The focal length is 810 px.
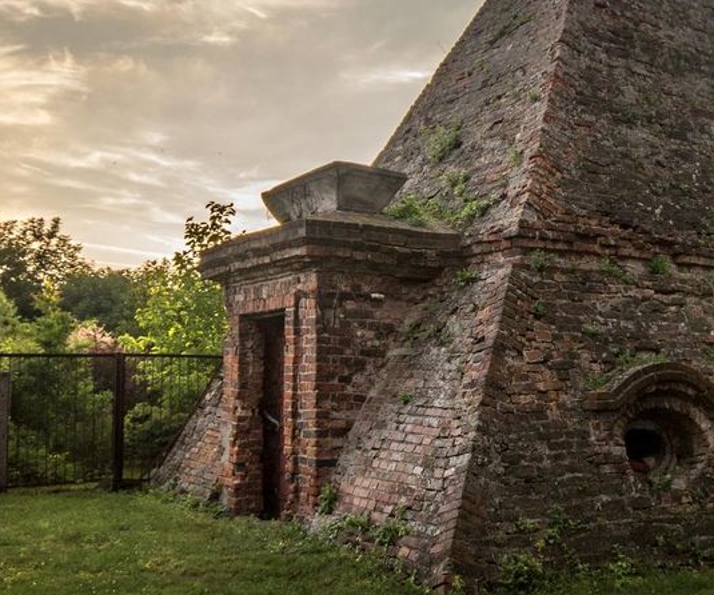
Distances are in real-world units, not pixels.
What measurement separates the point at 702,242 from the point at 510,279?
2527mm

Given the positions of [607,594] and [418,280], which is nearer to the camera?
[607,594]

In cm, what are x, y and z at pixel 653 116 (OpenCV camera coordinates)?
(337, -205, 877)

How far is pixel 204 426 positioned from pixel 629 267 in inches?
239

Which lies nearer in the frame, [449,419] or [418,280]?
[449,419]

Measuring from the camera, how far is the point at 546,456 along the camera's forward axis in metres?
6.59

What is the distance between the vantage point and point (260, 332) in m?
9.77

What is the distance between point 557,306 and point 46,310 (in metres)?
33.3

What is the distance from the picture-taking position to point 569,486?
660 cm

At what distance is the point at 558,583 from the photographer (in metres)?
6.13

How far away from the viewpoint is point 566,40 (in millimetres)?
8777

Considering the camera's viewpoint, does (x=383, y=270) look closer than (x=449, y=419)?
No

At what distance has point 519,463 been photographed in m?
6.49

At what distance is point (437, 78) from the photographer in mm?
11293

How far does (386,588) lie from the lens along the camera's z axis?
20.0ft

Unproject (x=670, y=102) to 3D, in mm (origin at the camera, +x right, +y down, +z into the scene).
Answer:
(3679, -2291, 9028)

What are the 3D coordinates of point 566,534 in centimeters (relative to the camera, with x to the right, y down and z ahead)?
(167, 187, 642)

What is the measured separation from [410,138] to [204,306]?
32.3 ft

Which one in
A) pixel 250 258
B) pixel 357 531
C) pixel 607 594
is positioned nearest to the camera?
pixel 607 594

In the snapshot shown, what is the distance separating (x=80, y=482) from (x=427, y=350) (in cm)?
700

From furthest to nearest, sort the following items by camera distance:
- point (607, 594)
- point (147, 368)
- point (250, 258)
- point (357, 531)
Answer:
1. point (147, 368)
2. point (250, 258)
3. point (357, 531)
4. point (607, 594)

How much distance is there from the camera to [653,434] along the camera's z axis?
305 inches

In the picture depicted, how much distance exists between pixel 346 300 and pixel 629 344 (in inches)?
109
